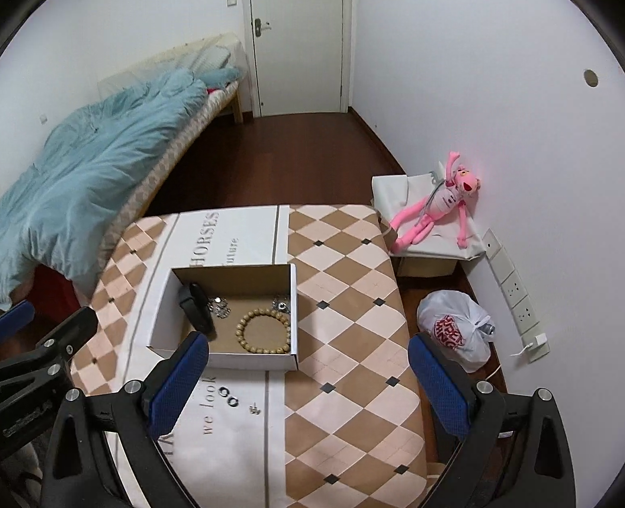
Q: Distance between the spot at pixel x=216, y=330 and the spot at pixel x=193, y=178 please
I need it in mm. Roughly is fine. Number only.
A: 1409
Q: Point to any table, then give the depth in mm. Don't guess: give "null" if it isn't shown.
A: x=349, y=312, 345 mm
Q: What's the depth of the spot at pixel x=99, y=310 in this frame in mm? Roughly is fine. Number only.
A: 328
